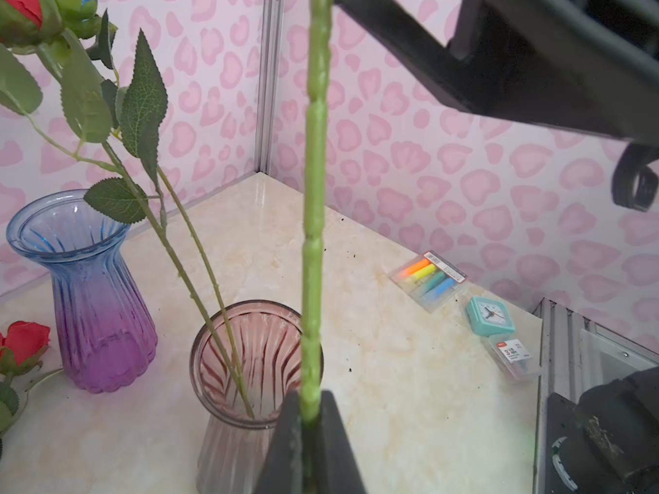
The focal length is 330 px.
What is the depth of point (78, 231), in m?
0.345
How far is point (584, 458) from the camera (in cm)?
36.0
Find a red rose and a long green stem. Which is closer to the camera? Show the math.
Red rose: pixel (24, 341), depth ≈ 39.7 cm
Long green stem: pixel (223, 353), depth ≈ 25.3 cm
Depths: 25.3 < 39.7
Closer to the camera: long green stem
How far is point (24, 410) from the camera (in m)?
0.380
